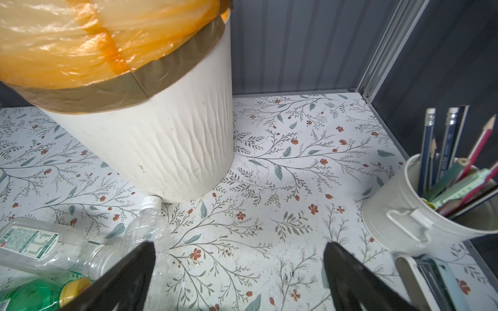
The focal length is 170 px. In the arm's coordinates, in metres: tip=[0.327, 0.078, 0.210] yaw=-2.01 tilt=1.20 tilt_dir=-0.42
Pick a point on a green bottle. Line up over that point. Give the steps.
Green bottle: at (45, 295)
Where the gripper would land: (246, 292)
Gap right in the picture ≈ -0.251 m
Gap up in the picture ≈ -0.004 m
Picture right, in the arm's axes = (cos(yaw), sin(yaw)) = (cos(-2.01), sin(-2.01)) = (-0.425, -0.905)
Picture up, in the arm's axes = (-sin(yaw), cos(yaw)) = (0.905, -0.425)
Move = gap right × picture right + gap up × picture up = -0.251 × (-0.425, -0.905) + (-0.004) × (0.905, -0.425) = (0.103, 0.229) m
New position = tip + move = (0.327, 0.078) + (0.103, 0.229) = (0.430, 0.307) m
Distance to move = √(0.103² + 0.229²) = 0.251 m
Lined up to begin with (within 0.02 m)? 0.251 ≥ 0.02, so no
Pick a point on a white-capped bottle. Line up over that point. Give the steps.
White-capped bottle: at (149, 227)
Where the gripper would land: (246, 292)
Gap right in the picture ≈ -0.134 m
Gap up in the picture ≈ 0.066 m
Picture right, in the arm's axes = (cos(yaw), sin(yaw)) = (cos(-2.01), sin(-2.01)) = (-0.425, -0.905)
Picture up, in the arm's axes = (-sin(yaw), cos(yaw)) = (0.905, -0.425)
Move = gap right × picture right + gap up × picture up = -0.134 × (-0.425, -0.905) + 0.066 × (0.905, -0.425) = (0.117, 0.093) m
New position = tip + move = (0.327, 0.078) + (0.117, 0.093) = (0.444, 0.171) m
Distance to move = √(0.117² + 0.093²) = 0.149 m
Lined up to begin with (within 0.02 m)? 0.149 ≥ 0.02, so no
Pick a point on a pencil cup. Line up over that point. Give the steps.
Pencil cup: at (403, 224)
Where the gripper would land: (246, 292)
Gap right in the picture ≈ 0.198 m
Gap up in the picture ≈ 0.054 m
Picture right, in the arm's axes = (cos(yaw), sin(yaw)) = (cos(-2.01), sin(-2.01)) = (-0.425, -0.905)
Picture up, in the arm's axes = (-sin(yaw), cos(yaw)) = (0.905, -0.425)
Move = gap right × picture right + gap up × picture up = 0.198 × (-0.425, -0.905) + 0.054 × (0.905, -0.425) = (-0.035, -0.202) m
New position = tip + move = (0.327, 0.078) + (-0.035, -0.202) = (0.292, -0.124) m
Distance to move = √((-0.035)² + (-0.202)²) = 0.205 m
Lined up to begin with (within 0.02 m)? 0.205 ≥ 0.02, so no
